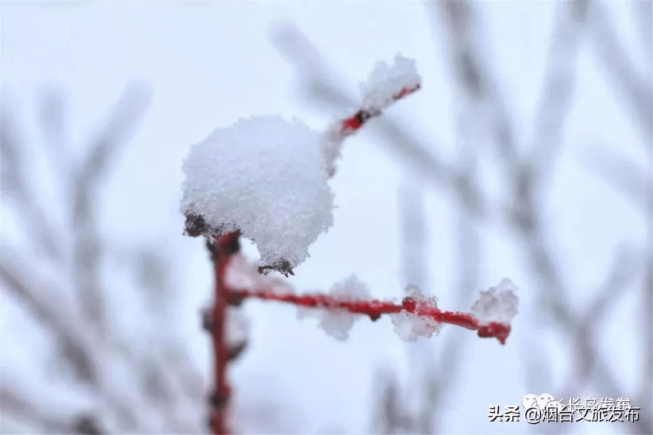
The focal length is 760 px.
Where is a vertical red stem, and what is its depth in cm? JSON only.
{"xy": [220, 333], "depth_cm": 13.3}
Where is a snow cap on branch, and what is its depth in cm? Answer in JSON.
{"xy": [260, 187], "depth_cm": 10.9}
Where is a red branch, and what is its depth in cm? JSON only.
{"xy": [368, 114], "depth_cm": 11.2}
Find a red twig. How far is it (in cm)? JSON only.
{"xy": [382, 308], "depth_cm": 10.7}
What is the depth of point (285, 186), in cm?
11.0
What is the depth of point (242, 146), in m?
0.114
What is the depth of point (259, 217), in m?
0.105
